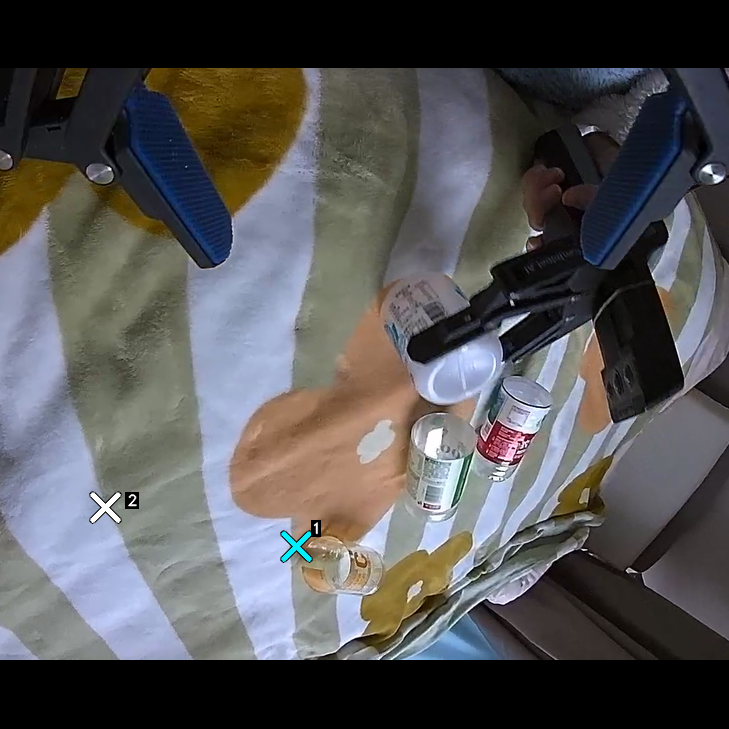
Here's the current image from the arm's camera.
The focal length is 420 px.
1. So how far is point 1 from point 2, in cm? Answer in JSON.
{"value_cm": 19.7}
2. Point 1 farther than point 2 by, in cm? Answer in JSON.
{"value_cm": 14.9}
